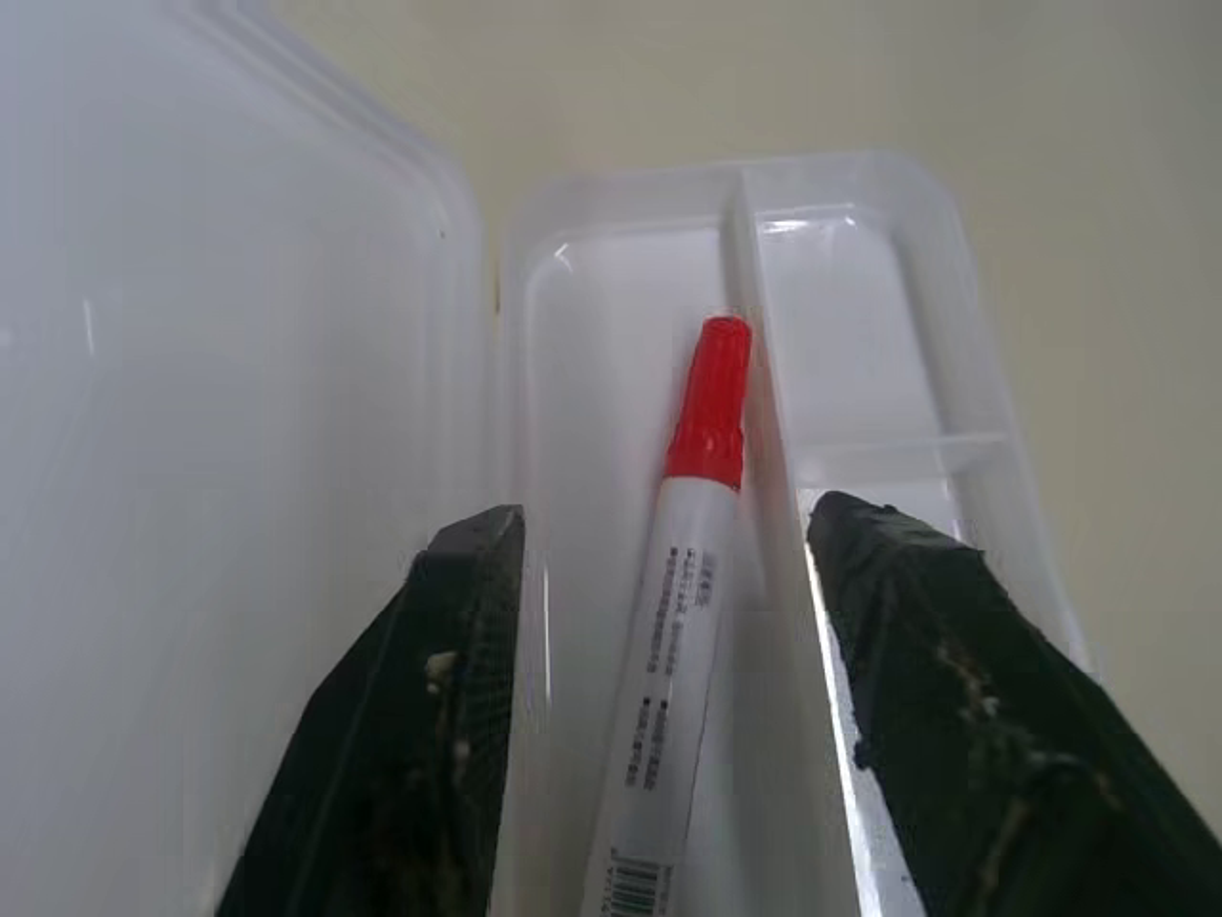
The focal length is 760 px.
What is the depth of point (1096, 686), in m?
0.062
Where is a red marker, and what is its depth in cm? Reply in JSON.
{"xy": [663, 682], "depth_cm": 12.9}
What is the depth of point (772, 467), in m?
0.147
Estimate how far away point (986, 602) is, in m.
0.070
